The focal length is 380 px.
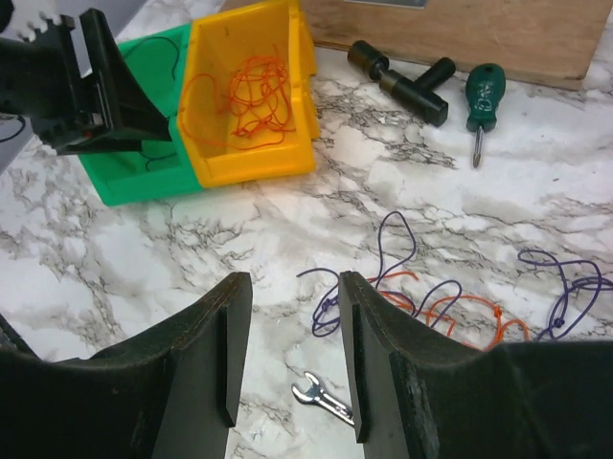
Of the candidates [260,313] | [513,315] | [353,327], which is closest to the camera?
[353,327]

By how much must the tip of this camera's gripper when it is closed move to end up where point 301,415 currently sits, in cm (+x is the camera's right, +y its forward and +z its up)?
(0.0, 15.4, -13.0)

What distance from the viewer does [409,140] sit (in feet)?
1.205

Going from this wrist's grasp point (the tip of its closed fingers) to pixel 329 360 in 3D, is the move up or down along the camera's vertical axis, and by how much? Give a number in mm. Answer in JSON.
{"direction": "down", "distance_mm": 87}

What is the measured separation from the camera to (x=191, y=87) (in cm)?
36.5

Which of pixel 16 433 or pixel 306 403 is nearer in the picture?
pixel 16 433

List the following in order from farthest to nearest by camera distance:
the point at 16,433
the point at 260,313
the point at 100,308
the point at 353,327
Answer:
1. the point at 100,308
2. the point at 260,313
3. the point at 353,327
4. the point at 16,433

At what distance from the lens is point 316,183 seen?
379mm

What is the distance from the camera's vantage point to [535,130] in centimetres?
33.5

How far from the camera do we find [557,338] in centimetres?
27.2

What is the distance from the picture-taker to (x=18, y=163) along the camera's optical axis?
53.2 cm

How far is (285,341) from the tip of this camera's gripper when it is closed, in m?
0.196

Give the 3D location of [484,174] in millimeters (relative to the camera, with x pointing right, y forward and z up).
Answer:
(156, 334, 51)

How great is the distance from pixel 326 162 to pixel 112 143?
0.217 m

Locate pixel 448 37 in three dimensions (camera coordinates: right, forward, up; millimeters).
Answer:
(144, 384, 200)

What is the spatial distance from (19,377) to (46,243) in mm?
513

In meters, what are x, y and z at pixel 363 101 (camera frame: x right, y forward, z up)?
(0.058, 0.400, 0.138)

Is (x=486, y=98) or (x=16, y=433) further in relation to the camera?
(x=486, y=98)

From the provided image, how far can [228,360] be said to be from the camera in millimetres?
106

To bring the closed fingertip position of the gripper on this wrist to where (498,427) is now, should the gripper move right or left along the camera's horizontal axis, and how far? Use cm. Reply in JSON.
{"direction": "right", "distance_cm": 2.3}

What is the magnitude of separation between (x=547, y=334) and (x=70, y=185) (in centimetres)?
54.6

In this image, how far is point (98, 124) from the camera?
30.1 cm

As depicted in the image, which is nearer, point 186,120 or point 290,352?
point 290,352

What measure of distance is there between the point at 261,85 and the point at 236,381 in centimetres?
39.2

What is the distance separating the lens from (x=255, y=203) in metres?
0.391

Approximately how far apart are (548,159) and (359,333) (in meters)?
0.311

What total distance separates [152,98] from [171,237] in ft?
0.656
